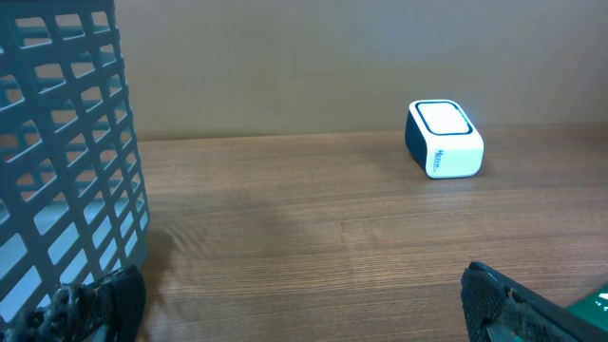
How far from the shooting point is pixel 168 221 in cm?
39.2

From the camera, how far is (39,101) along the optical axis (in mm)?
166

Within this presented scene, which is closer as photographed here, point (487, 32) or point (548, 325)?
point (548, 325)

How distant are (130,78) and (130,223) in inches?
14.98

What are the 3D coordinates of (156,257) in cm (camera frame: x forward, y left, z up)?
(33.8, 16.5, -9.5)

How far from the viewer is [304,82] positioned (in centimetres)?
58.5

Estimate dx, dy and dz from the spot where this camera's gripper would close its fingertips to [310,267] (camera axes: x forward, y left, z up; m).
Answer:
(0.229, -0.005, -0.067)

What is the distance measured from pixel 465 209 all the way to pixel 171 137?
54.3 cm

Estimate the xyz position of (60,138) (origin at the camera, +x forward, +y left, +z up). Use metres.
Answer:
(0.185, 0.149, 0.020)

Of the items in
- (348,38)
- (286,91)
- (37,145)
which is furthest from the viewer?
(286,91)

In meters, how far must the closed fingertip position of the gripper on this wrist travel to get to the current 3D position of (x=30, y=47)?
0.188

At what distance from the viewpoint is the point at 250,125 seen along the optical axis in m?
0.622

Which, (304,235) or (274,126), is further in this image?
(274,126)

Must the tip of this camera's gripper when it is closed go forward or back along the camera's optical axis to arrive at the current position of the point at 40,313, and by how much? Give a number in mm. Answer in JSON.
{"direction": "back", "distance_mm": 30}

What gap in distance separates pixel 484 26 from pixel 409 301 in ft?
1.714

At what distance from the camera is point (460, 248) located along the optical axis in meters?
0.345

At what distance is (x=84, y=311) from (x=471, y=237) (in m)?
0.381

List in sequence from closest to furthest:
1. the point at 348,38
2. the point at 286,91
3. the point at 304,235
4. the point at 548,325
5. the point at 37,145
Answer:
the point at 548,325 → the point at 37,145 → the point at 304,235 → the point at 348,38 → the point at 286,91

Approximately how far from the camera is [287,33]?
540 millimetres

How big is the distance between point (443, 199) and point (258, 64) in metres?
0.388

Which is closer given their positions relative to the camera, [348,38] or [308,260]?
[308,260]

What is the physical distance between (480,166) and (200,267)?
41.7 centimetres

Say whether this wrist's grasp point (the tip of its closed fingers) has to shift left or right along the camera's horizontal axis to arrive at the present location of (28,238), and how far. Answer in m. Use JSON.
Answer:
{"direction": "left", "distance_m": 0.142}

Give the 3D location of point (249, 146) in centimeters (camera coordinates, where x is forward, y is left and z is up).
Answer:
(58.2, 10.7, 4.7)

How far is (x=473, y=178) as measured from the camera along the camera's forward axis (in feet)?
1.559

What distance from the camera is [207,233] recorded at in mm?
373

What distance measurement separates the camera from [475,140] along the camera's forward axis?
0.453 meters
